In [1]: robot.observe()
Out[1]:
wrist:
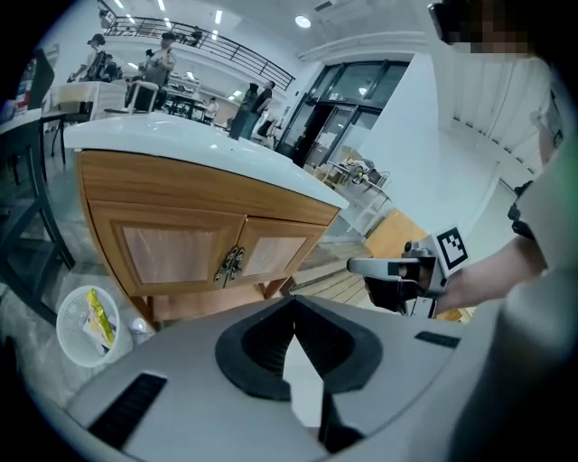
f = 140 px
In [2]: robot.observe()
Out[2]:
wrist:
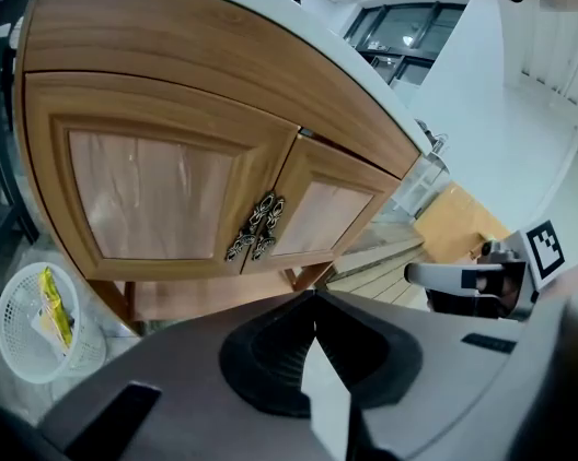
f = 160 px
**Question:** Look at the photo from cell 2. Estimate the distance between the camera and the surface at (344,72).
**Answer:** 0.12m

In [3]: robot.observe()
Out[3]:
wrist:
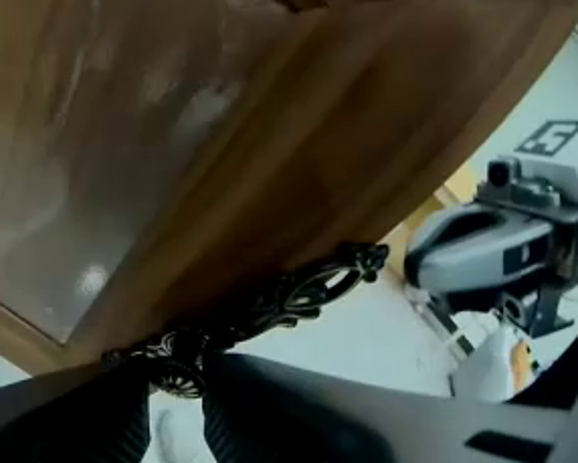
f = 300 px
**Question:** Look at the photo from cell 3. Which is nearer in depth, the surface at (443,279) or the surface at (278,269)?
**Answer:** The surface at (278,269)

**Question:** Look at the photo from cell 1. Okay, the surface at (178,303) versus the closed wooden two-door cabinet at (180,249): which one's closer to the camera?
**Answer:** The closed wooden two-door cabinet at (180,249)

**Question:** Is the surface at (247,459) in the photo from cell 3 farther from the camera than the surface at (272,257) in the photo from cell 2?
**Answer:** No

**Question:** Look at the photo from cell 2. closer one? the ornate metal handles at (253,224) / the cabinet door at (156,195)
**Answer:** The cabinet door

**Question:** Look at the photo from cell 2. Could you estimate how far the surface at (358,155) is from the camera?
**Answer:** 0.21m

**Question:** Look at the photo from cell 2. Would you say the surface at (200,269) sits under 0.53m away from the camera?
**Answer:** Yes

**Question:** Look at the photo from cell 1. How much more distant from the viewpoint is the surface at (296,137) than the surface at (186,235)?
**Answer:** 3.74m

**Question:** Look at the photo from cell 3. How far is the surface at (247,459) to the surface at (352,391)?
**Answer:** 0.04m

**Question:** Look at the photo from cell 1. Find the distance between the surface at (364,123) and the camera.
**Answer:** 2.60m

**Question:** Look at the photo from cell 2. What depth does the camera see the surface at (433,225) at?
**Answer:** 1.66m

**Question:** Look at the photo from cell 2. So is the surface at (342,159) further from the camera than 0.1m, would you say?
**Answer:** Yes

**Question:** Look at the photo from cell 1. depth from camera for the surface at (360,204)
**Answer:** 2.11m

